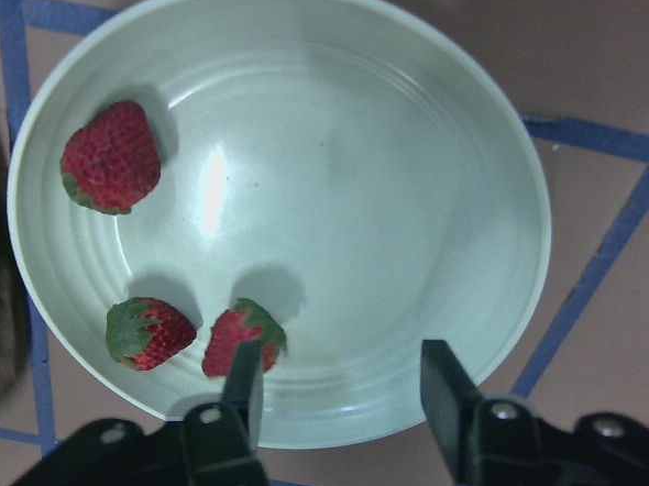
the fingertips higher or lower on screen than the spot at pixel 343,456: Higher.
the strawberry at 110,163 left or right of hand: Left.
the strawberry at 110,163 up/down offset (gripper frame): Up by 6 cm.
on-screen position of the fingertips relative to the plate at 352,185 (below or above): Below.
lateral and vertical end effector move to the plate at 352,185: Right by 0 cm and up by 5 cm.
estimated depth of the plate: 19 cm.
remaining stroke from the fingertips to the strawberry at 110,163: 2 cm.
